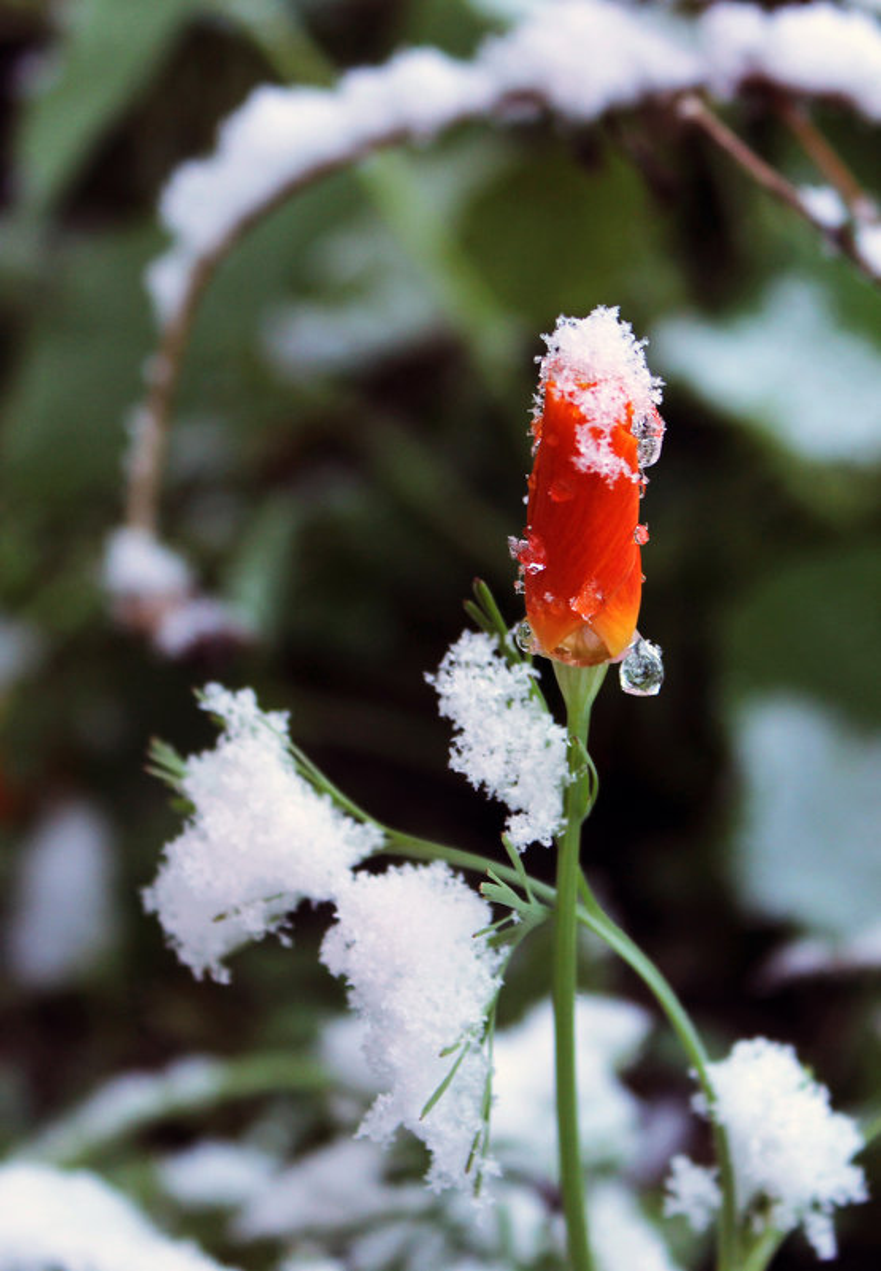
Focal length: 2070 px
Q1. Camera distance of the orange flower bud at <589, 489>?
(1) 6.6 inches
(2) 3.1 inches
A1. (1) 6.6 inches

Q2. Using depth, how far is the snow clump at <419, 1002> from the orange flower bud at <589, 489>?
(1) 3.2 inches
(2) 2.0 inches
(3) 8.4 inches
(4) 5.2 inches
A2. (2) 2.0 inches

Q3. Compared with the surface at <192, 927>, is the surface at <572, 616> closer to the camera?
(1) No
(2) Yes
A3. (2) Yes

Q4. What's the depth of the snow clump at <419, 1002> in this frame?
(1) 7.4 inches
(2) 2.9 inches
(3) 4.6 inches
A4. (1) 7.4 inches

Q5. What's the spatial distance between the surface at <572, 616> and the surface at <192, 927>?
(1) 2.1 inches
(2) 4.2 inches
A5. (1) 2.1 inches

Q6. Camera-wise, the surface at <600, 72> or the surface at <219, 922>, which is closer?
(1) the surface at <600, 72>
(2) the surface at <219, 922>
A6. (2) the surface at <219, 922>

